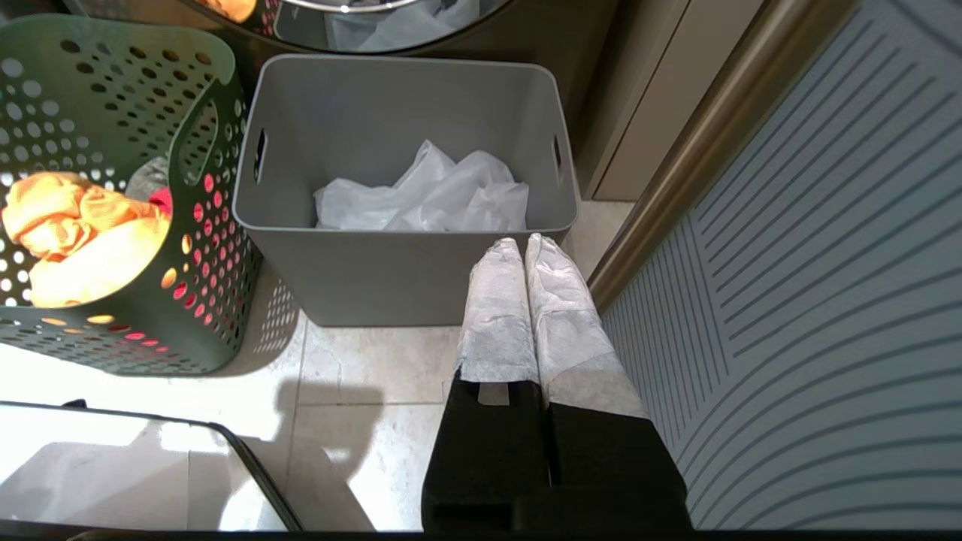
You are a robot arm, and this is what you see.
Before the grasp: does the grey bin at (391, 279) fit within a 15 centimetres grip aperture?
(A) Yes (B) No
B
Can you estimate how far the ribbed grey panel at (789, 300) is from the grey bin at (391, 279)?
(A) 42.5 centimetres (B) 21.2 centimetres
A
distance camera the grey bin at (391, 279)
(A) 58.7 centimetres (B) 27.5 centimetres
A
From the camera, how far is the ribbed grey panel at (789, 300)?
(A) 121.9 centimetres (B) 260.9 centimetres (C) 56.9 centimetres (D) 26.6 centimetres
D
